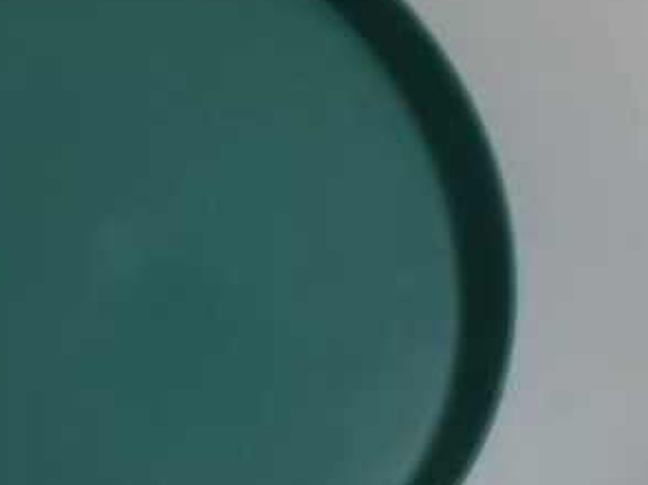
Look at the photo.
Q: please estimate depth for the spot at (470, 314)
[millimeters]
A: approx. 371 mm
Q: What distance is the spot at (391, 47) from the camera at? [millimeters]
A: approx. 389 mm
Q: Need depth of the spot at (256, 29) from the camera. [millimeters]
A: approx. 379 mm
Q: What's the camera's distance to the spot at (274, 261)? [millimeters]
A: approx. 359 mm
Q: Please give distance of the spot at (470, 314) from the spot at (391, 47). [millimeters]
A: approx. 79 mm
